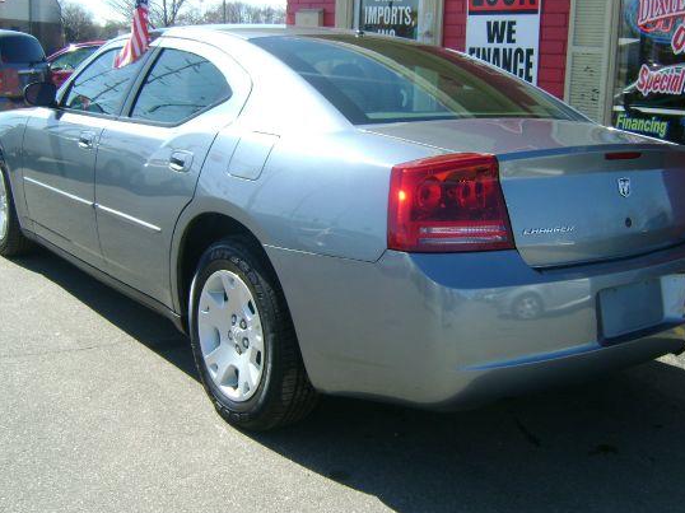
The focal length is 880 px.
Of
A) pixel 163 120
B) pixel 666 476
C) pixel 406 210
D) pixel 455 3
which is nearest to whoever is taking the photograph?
pixel 406 210

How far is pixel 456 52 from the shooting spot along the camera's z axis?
15.0 ft

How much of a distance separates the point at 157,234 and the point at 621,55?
4.77 m

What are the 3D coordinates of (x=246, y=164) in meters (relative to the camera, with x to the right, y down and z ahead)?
(-0.37, -0.35, 3.36)

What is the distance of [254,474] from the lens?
3252 millimetres

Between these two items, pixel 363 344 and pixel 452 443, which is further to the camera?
pixel 452 443

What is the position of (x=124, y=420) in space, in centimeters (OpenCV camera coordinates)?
(-91, 68, 368)

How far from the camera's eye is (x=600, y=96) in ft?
24.0

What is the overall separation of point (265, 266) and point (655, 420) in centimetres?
182

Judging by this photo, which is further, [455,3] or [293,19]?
[293,19]

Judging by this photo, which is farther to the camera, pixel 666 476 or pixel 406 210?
pixel 666 476

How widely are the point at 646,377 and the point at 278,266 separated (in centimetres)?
211

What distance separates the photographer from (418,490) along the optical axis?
124 inches

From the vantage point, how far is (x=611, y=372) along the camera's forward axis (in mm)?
3141

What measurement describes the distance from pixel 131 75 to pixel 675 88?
424 cm

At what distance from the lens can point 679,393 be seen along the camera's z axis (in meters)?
4.09

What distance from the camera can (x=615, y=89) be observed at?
7.25 meters

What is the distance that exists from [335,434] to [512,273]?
1.20m

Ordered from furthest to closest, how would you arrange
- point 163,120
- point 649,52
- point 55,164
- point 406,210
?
point 649,52 > point 55,164 > point 163,120 > point 406,210

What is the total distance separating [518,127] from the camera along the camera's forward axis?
335cm

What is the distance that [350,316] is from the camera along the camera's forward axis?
2936 mm

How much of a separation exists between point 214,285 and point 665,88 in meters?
4.59

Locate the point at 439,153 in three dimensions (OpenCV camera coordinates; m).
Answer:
(0.32, -0.34, 2.87)
